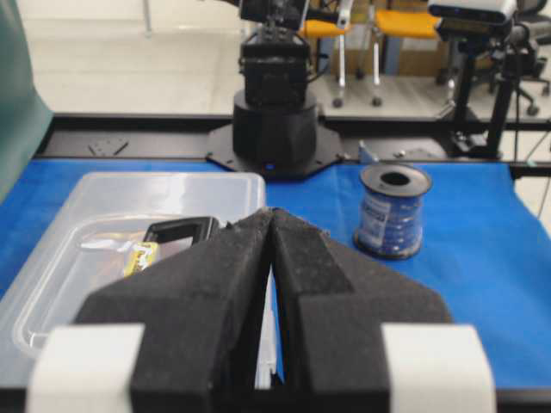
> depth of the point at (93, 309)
About 6.4 centimetres.
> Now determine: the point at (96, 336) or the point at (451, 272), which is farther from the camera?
The point at (451, 272).
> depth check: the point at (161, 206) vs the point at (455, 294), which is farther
The point at (161, 206).
